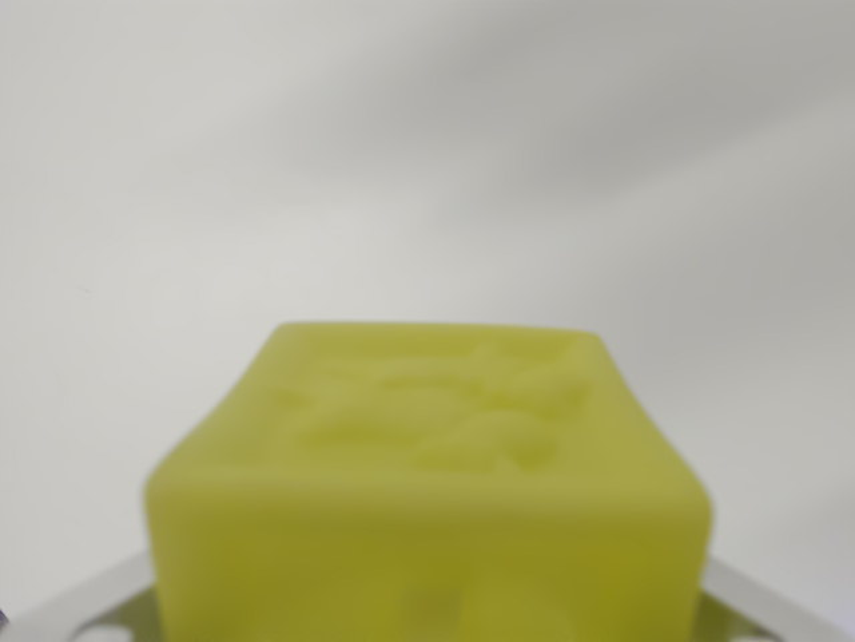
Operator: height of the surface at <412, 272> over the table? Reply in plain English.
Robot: The surface at <412, 272> is 0.000 meters above the table.
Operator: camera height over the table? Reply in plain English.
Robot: The camera is 0.356 meters above the table.
